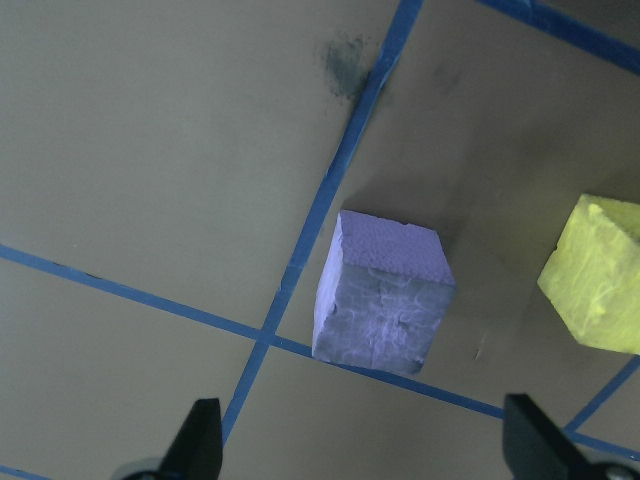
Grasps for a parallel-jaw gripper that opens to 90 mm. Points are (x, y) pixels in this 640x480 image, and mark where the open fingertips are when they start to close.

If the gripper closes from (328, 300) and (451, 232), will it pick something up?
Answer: No

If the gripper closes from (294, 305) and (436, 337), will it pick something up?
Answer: Yes

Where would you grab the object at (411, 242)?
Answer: [[307, 267], [449, 311]]

